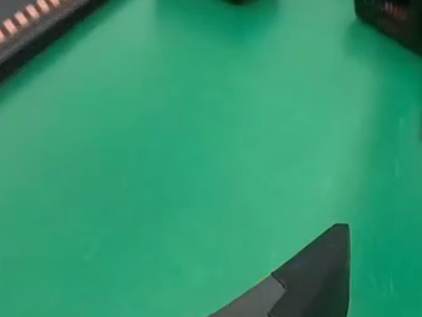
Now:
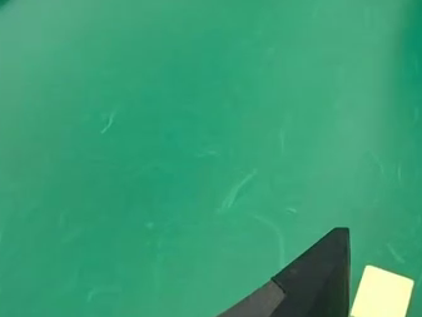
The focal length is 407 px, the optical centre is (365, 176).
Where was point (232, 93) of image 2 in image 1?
[218, 205]
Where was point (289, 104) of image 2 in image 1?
[277, 214]
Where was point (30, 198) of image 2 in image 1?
out of view
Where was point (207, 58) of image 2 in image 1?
[192, 168]
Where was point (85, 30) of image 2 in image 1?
[64, 142]
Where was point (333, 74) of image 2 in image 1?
[318, 180]
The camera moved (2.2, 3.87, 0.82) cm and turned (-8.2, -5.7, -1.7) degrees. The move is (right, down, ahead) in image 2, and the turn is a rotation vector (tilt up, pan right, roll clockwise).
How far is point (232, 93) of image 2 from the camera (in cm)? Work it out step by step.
Same point in image 1: (218, 205)
Lens distortion: small
Corrected for the turn = (218, 205) rotated by (8.2, 5.7, 1.7) degrees = (262, 143)
Parallax in y = 143 - 93 = 50 px
Pixels from centre = 143 - 176 = -33 px
Depth = (focal length · move down - pixels from centre · move ahead) / parallax = (407 · 3.87 - (-33) · 0.82) / 50 = (1575.09 - (-27.06)) / 50 = 1602.15 / 50 = 32.0 cm
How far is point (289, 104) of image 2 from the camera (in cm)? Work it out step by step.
Same point in image 1: (277, 214)
Lens distortion: small
Corrected for the turn = (277, 214) rotated by (8.2, 5.7, 1.7) degrees = (319, 153)
Parallax in y = 153 - 104 = 49 px
Pixels from centre = 153 - 176 = -23 px
Depth = (focal length · move down - pixels from centre · move ahead) / parallax = (407 · 3.87 - (-23) · 0.82) / 49 = (1575.09 - (-18.86)) / 49 = 1593.95 / 49 = 32.5 cm
